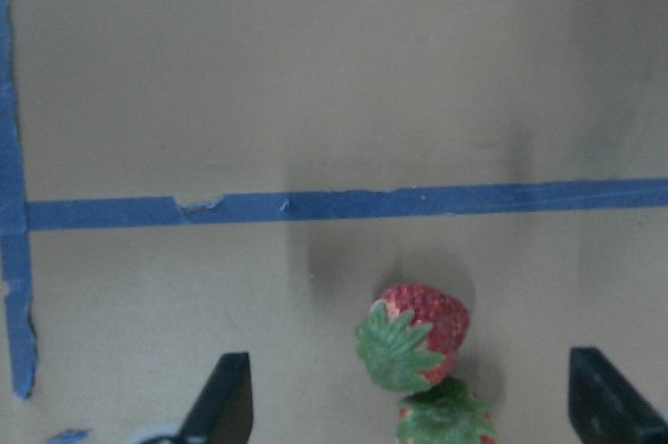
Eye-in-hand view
How far is the strawberry at 412,335 from my fingertips?
Around 11 millimetres
